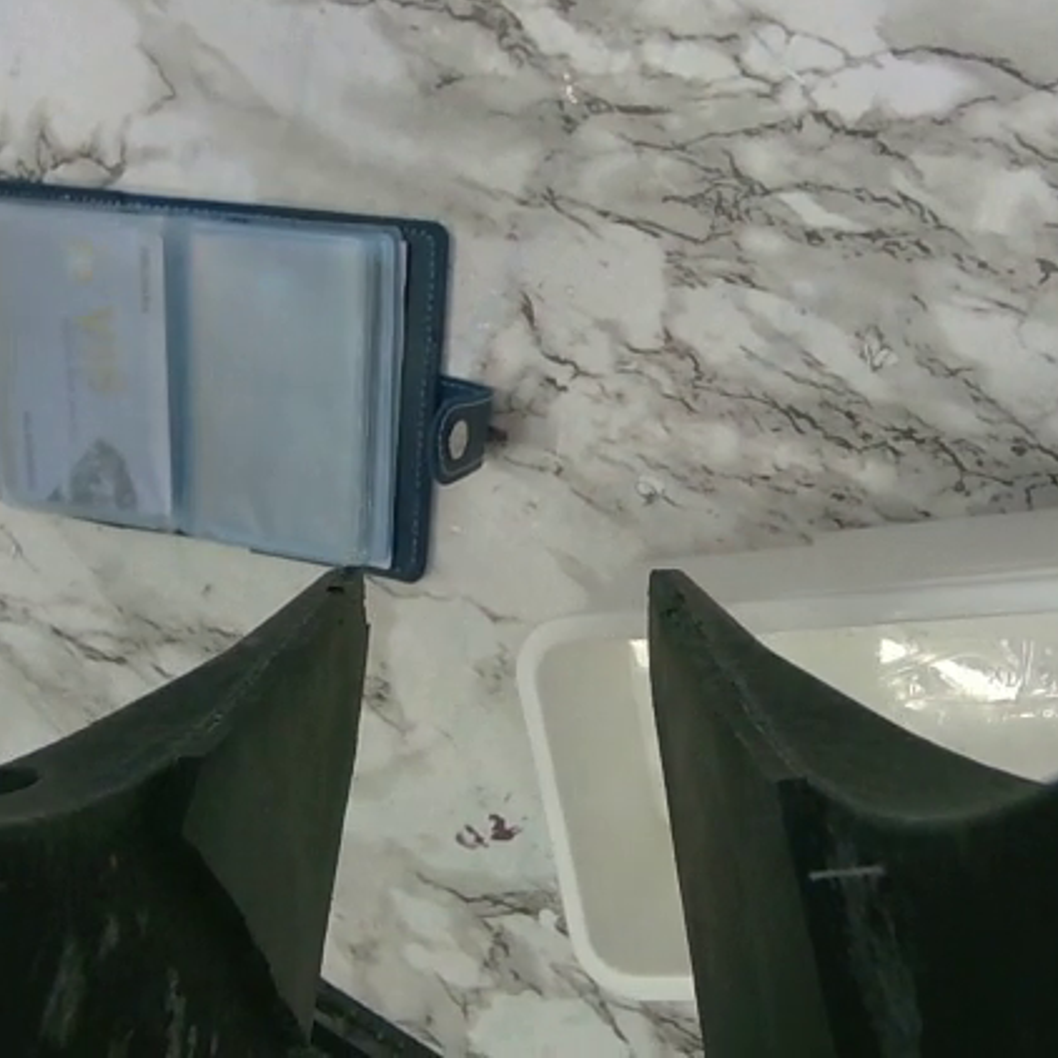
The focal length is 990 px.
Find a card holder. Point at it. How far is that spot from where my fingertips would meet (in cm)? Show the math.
Where the fingertips would meet: pixel (503, 592), depth: about 14.9 cm
Card holder: pixel (214, 369), depth: about 28.3 cm
Forward = object depth - fingertip depth = 28.3 - 14.9 = 13.4 cm
Right of the fingertips: about -8.9 cm
Down from the fingertips: about -4.6 cm
Distance = sqrt(forward^2 + right^2 + down^2) = sqrt(13.4^2 + (-8.9)^2 + (-4.6)^2) = 16.7 cm
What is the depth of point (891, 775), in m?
0.07
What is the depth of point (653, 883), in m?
0.25
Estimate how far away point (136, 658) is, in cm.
33.0
